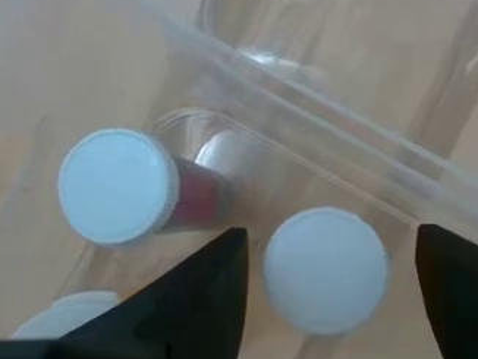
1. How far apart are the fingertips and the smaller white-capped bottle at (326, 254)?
~0.4 in.
